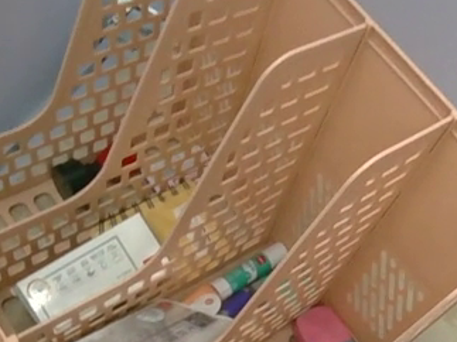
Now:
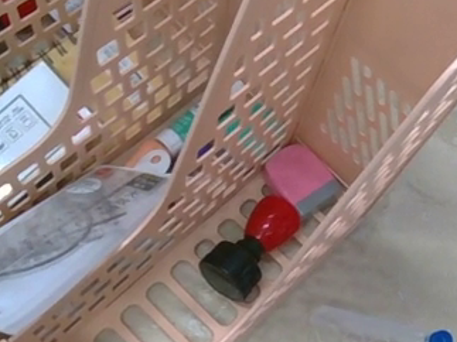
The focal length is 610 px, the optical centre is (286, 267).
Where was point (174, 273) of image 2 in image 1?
out of view
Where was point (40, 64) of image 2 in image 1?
[135, 214]
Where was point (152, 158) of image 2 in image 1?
[206, 300]
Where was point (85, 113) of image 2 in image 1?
[165, 260]
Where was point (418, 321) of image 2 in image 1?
out of view
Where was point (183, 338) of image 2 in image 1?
out of view
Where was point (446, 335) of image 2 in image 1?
out of view
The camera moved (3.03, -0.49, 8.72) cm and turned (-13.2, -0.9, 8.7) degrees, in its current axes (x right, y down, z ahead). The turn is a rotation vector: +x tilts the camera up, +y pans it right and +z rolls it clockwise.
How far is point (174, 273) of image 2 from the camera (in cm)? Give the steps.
Match in image 1: out of view, so can't triangulate
Estimated depth ≈ 44.0 cm
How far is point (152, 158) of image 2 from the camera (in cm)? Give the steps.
Match in image 1: (206, 300)
Lens distortion: small
With the camera's turn undone = (206, 300) rotated by (13.2, 0.9, -8.7) degrees = (210, 170)
Parallax in x = 210 - 152 = 58 px
Pixels from centre = 210 - 286 = -76 px
Depth = (focal length · move right - pixels from centre · move ahead) / parallax = (610 · 3.03 - (-76) · 8.72) / 58 = (1848.3 - (-662.72)) / 58 = 2511.02 / 58 = 43.3 cm
